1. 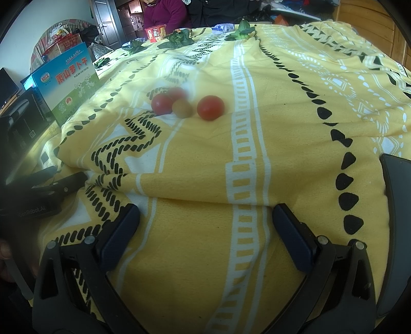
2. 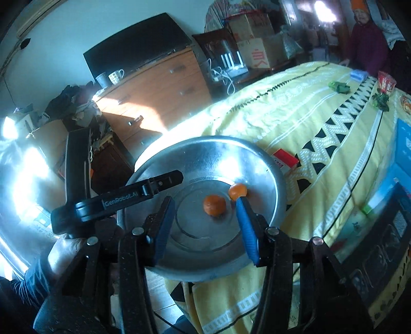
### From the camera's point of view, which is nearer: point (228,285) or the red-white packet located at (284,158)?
point (228,285)

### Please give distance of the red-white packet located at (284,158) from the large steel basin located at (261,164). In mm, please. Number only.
79

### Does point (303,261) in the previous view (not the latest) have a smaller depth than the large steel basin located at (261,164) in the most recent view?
Yes.

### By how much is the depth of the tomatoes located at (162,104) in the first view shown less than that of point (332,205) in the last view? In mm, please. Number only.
30

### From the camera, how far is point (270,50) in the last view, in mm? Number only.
1135

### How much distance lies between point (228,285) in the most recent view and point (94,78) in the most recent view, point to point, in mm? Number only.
1337

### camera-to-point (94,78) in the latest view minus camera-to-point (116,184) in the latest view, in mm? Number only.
-339

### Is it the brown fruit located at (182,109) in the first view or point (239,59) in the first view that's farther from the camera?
point (239,59) in the first view

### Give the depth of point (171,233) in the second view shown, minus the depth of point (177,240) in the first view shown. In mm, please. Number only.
194

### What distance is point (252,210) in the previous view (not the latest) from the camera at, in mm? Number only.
95

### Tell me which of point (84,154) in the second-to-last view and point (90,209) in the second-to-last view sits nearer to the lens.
point (90,209) in the second-to-last view

